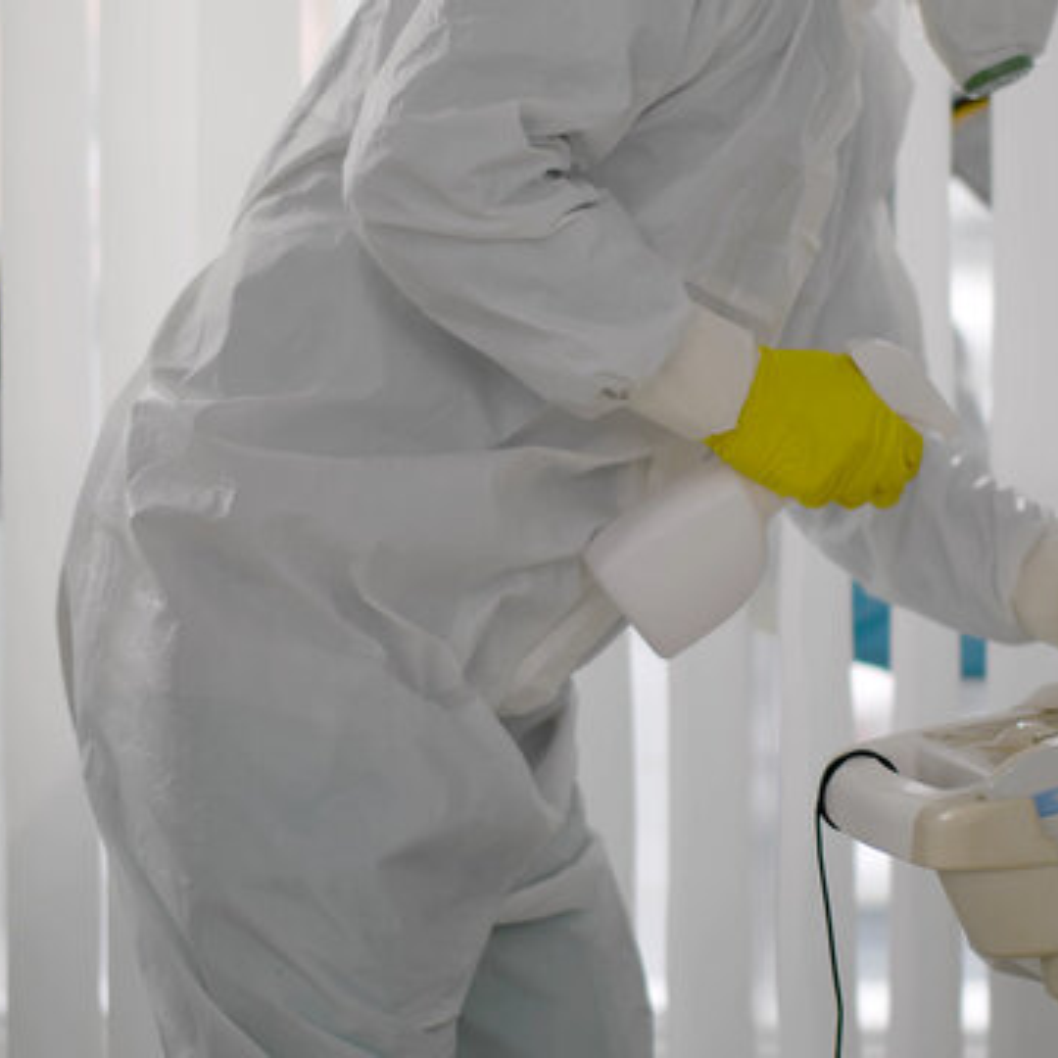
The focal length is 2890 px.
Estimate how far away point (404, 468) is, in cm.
203.5
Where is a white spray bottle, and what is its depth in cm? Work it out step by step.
Position in the image: (727, 524)
Edge pixels: (618, 609), (924, 371)
Size in the image = √((924 - 618)² + (609 - 371)²) = 388 px
Physical size ≈ 27.8 cm
Depth = focal length · physical size / size in the image = 2890 · 27.8 / 388 = 207.1 cm
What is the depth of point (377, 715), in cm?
200.3
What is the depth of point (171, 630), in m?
2.016
